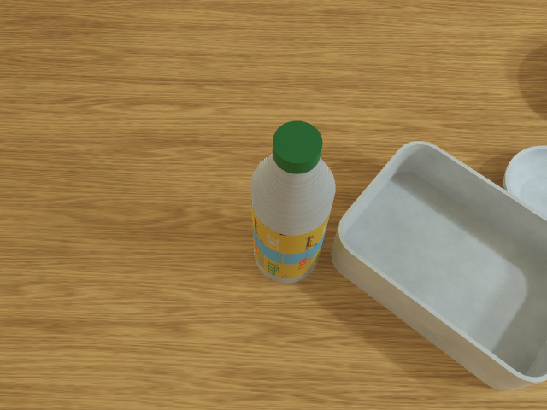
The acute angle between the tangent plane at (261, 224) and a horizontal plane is 90 deg.
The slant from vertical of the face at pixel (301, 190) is 24 deg.
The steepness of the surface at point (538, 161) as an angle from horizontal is 45 deg.
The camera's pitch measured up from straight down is 25 deg.
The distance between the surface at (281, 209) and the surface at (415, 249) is 7 inches.
